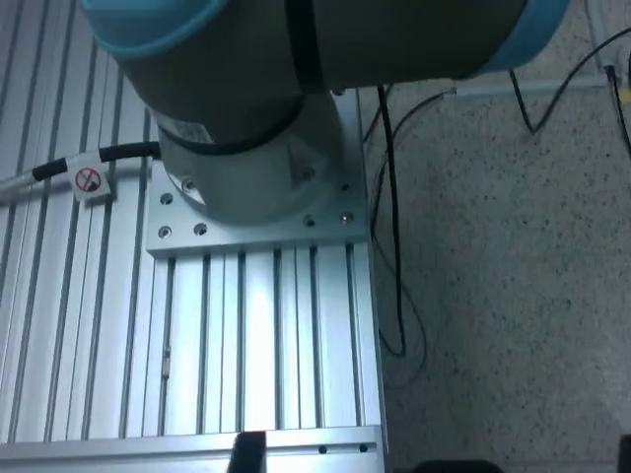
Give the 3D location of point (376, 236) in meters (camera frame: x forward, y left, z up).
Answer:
(1.369, -0.140, 0.003)

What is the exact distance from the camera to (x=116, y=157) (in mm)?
523

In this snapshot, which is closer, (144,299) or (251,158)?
(251,158)

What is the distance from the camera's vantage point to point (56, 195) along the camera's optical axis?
1.793ft

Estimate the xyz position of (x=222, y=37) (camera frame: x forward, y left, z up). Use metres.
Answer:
(0.308, 0.047, 0.102)

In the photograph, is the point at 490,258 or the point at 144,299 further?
the point at 490,258

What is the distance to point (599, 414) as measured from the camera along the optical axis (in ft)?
3.84

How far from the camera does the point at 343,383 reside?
454 mm

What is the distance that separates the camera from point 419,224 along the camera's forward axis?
1.37 m

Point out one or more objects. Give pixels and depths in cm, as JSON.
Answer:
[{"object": "aluminium platform", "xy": [256, 334], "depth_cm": 47.6}]

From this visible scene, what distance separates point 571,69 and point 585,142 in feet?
0.66

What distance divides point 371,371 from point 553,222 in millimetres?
1003

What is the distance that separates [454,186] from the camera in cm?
139.2

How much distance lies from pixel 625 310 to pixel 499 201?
339 millimetres

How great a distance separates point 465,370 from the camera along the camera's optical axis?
1.23m

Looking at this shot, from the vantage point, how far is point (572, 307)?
125.0 centimetres

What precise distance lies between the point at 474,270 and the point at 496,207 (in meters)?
0.16

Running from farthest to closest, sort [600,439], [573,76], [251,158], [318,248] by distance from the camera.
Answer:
[573,76] → [600,439] → [318,248] → [251,158]
